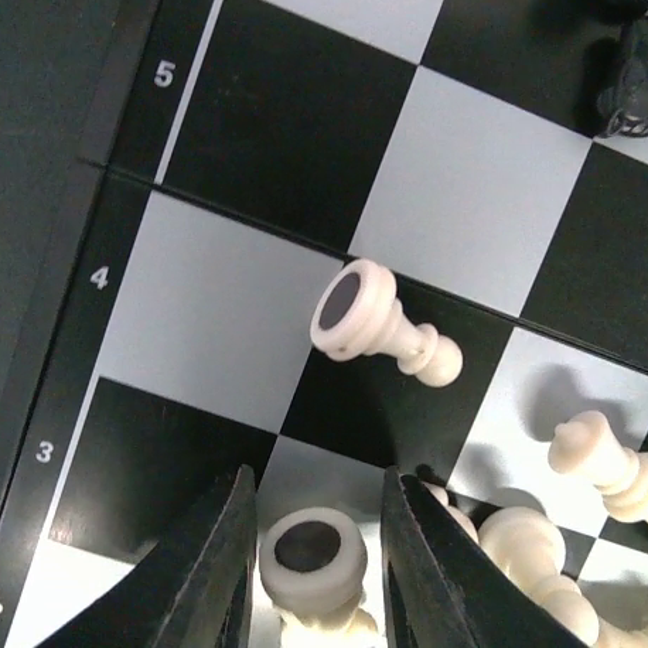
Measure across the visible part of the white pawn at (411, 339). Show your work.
Actual span ≈ 2.5 cm
Endpoints: (323, 295), (461, 364)
Apparent span = √((461 − 323)² + (364 − 295)²) = 154 px
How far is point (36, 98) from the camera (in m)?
0.098
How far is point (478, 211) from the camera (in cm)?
9.1
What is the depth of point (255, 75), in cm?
8.5
